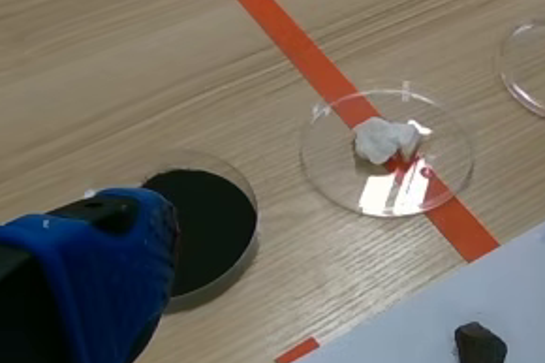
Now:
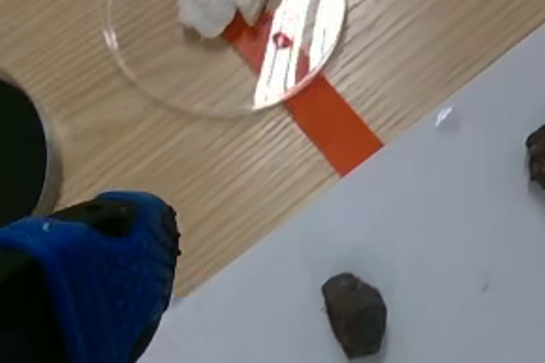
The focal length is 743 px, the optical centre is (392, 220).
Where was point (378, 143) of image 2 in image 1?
[496, 244]
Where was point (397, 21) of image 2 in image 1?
[509, 169]
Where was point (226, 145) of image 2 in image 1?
[382, 235]
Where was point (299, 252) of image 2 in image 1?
[435, 310]
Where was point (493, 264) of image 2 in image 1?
out of view
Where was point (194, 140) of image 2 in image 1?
[358, 229]
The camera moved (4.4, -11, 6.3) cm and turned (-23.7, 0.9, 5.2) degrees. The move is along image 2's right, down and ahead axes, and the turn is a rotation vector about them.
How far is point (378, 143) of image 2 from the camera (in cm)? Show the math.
Same point in image 1: (496, 244)
Lens distortion: small
With the camera's turn undone = (496, 244) rotated by (23.7, -0.9, -5.2) degrees = (479, -87)
Disparity in y = -87 - 143 = -230 px
Pixels from centre = -87 - 220 = -307 px
Depth = (focal length * move down - pixels from centre * move ahead) / disparity = (743 * (-11) - (-307) * 6.3) / (-230) = (-8173 - (-1934.1)) / (-230) = -6238.9 / (-230) = 27.1 cm
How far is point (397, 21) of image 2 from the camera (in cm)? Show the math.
Same point in image 1: (509, 169)
Lens distortion: small
With the camera's turn undone = (509, 169) rotated by (23.7, -0.9, -5.2) degrees = (490, -180)
Disparity in y = -180 - 21 = -201 px
Pixels from centre = -180 - 220 = -400 px
Depth = (focal length * move down - pixels from centre * move ahead) / disparity = (743 * (-11) - (-400) * 6.3) / (-201) = (-8173 - (-2520)) / (-201) = -5653 / (-201) = 28.1 cm
